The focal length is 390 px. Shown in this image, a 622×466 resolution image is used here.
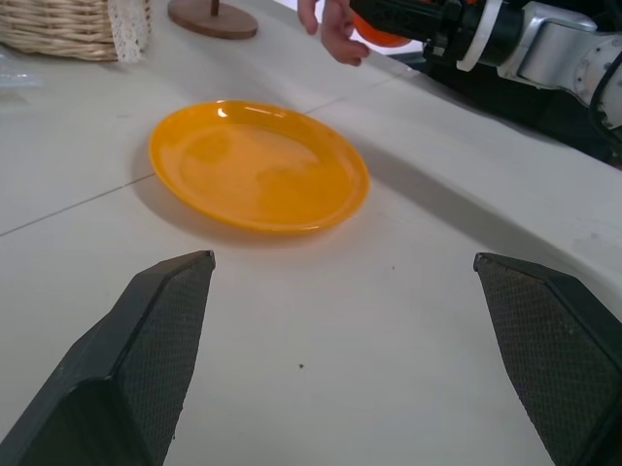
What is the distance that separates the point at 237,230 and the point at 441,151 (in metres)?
0.299

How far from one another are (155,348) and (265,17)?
2.446 feet

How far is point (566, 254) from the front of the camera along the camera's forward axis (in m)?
0.383

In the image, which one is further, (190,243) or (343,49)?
(343,49)

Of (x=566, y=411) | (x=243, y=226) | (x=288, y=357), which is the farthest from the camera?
(x=243, y=226)

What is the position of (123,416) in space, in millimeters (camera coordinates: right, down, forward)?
(-29, 28, 59)

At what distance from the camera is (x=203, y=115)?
0.375 metres

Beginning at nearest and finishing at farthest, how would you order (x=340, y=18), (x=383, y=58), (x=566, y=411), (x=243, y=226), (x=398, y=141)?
1. (x=566, y=411)
2. (x=243, y=226)
3. (x=340, y=18)
4. (x=398, y=141)
5. (x=383, y=58)

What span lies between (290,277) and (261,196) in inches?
3.33

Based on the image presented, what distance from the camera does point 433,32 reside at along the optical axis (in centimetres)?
31.0

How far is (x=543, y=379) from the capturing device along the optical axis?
7.3cm

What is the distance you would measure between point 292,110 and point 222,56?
174mm

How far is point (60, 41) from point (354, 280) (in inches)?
14.86

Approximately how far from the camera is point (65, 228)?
25.4cm

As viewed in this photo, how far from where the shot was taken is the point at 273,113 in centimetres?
40.9

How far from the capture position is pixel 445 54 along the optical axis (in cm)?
32.4

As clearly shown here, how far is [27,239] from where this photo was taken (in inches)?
9.48

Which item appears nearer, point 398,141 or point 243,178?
point 243,178

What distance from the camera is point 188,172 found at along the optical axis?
1.041 feet

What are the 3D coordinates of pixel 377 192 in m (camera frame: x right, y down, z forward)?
(0.064, -0.040, 0.378)

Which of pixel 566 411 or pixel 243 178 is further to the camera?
pixel 243 178

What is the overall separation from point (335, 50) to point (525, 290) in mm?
348

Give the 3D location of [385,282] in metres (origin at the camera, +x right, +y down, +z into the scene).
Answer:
(0.055, 0.038, 0.293)
